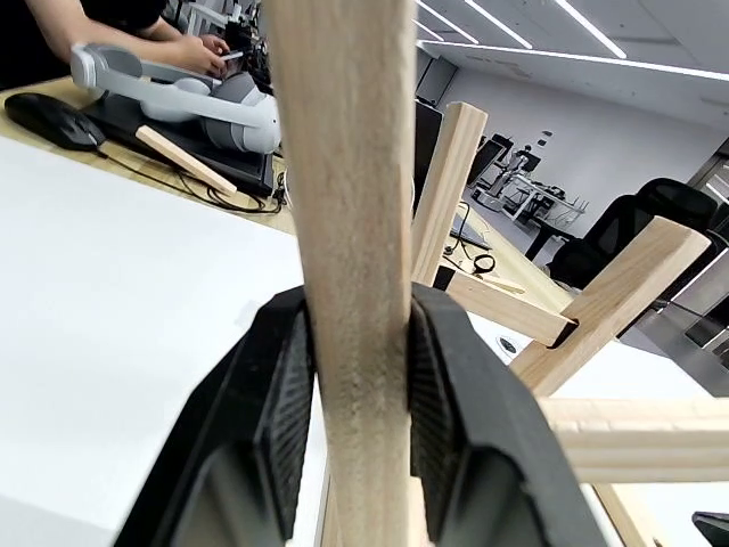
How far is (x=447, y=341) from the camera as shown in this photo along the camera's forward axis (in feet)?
0.215

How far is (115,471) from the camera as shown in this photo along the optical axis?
18.2cm

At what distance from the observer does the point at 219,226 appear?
41.6cm

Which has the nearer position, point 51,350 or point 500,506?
point 500,506

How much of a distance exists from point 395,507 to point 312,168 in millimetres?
99

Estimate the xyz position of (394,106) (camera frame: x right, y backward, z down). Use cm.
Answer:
(0.6, -6.0, -3.0)

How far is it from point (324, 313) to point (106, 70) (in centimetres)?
60.4

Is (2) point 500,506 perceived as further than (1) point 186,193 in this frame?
No

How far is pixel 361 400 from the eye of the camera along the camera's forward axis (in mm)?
82

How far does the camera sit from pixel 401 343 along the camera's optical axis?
76 millimetres

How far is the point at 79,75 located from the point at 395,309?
63.9 cm

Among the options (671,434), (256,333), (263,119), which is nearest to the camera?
(256,333)

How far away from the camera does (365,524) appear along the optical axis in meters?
0.106

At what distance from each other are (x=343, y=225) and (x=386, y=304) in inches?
0.74

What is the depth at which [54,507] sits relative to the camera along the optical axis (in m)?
0.158

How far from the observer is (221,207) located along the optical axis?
1.521 feet

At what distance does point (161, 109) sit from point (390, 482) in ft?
1.953

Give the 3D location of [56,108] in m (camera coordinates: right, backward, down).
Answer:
(-0.366, -0.407, -0.208)

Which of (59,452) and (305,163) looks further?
(59,452)

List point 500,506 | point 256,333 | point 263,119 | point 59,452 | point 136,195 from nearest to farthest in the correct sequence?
point 500,506
point 256,333
point 59,452
point 136,195
point 263,119

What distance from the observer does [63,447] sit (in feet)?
0.586

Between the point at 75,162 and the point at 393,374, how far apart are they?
47.1 centimetres

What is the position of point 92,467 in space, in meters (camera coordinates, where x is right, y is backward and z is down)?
(-0.140, -0.178, 0.096)
